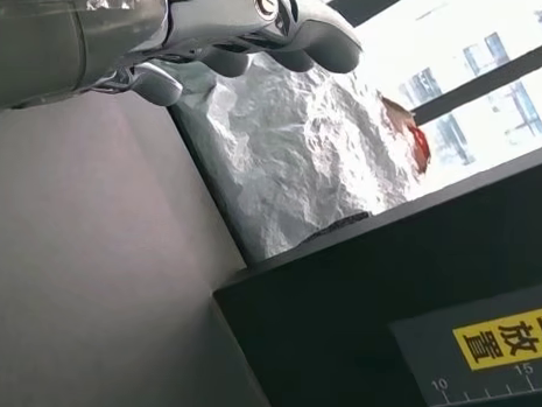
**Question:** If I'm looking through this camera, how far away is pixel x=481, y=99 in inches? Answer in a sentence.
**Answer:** The estimated depth of pixel x=481, y=99 from the camera is 102.4 inches.

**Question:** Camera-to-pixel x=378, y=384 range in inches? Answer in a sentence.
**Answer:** Along the camera's viewing axis, pixel x=378, y=384 is 10.4 inches out.

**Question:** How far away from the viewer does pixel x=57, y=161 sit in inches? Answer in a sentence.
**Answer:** Measured from the camera, pixel x=57, y=161 is 9.1 inches away.

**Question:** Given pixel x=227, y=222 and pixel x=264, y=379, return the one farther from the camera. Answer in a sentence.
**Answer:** Of pixel x=227, y=222 and pixel x=264, y=379, the more remote from the camera is pixel x=227, y=222.

